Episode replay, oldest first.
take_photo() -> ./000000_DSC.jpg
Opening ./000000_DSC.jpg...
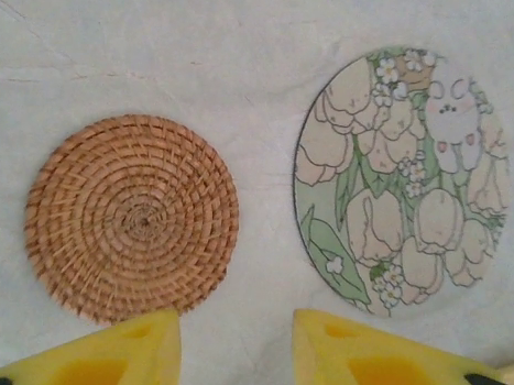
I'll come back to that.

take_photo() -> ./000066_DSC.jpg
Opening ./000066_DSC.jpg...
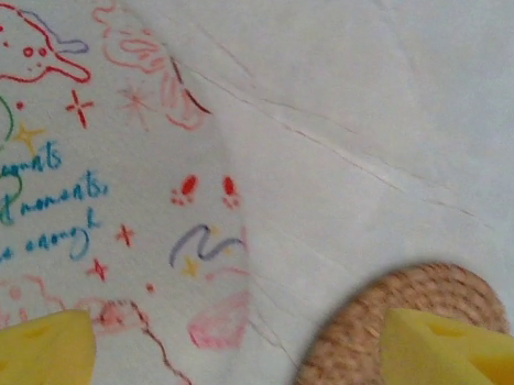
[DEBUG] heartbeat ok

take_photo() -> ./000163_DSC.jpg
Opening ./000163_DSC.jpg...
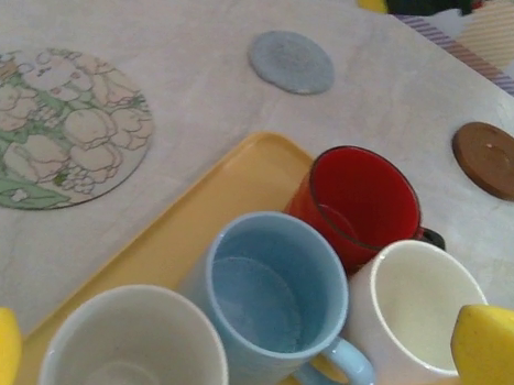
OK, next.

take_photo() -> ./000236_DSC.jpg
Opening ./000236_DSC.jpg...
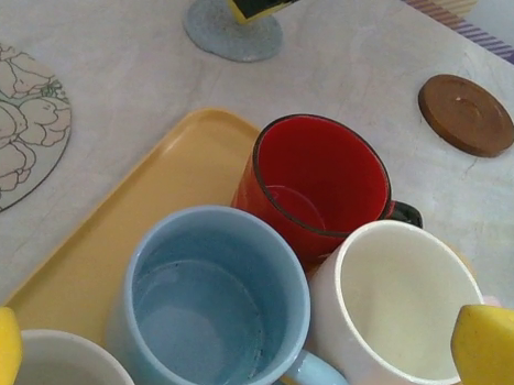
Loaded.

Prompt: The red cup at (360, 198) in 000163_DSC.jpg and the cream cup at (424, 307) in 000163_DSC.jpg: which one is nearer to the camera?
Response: the cream cup

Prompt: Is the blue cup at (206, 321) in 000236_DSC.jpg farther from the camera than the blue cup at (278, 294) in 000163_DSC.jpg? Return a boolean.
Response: false

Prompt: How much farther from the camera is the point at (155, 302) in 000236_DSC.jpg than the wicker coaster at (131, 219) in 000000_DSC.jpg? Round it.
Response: 6 cm

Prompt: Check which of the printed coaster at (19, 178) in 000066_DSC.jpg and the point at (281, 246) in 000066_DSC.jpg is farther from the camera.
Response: the point at (281, 246) in 000066_DSC.jpg

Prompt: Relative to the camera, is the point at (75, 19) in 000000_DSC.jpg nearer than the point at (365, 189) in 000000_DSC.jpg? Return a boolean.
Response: true

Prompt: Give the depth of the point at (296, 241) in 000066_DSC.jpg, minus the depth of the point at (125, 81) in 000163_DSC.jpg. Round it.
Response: -27 cm

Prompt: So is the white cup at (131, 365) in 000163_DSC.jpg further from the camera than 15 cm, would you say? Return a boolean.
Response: true

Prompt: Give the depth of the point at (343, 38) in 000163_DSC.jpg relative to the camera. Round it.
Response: approx. 58 cm

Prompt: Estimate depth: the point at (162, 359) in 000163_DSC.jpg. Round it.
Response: approx. 26 cm

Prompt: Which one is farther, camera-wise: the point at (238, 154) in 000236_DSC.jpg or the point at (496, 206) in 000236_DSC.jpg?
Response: the point at (496, 206) in 000236_DSC.jpg

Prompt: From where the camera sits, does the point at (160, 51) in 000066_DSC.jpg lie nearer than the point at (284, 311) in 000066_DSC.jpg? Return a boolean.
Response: true

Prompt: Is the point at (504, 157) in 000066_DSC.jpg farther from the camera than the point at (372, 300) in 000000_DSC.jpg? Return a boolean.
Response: false

